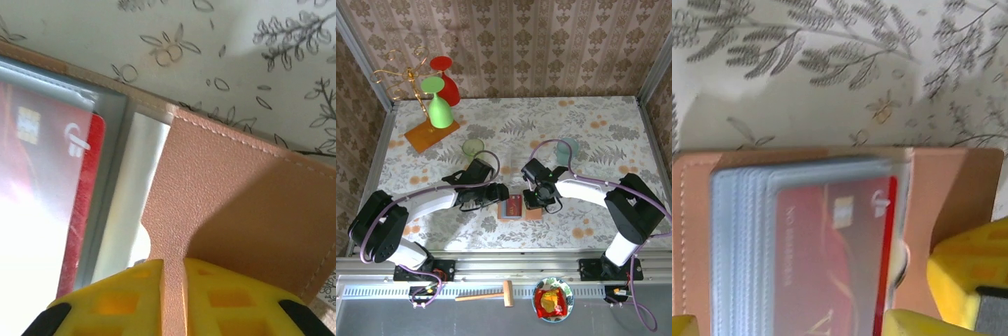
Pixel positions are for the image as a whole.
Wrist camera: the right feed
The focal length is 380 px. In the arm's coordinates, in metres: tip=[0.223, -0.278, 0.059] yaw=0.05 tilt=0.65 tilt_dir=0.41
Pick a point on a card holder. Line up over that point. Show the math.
Card holder: pixel (688, 249)
Where the gripper would land: (730, 282)
Offset right in the image ≈ -0.010 m
Offset up in the image ≈ 0.013 m
Image right, in the arm's axes = (cos(yaw), sin(yaw)) = (cos(0.05), sin(0.05)) = (0.999, 0.050)
Image up, in the arm's axes = (-sin(yaw), cos(yaw)) = (-0.050, 0.999)
Move = offset right · image right + offset up · image up = -0.010 · (0.999, 0.050) + 0.013 · (-0.050, 0.999) = (-0.011, 0.012) m
Goal = tip + move = (0.223, -0.278) + (-0.011, 0.012) = (0.212, -0.266) m
Length of the move = √((-0.011)² + 0.012²) = 0.016 m
Lined up before moving (within 0.02 m)? 0.016 < 0.02, so yes
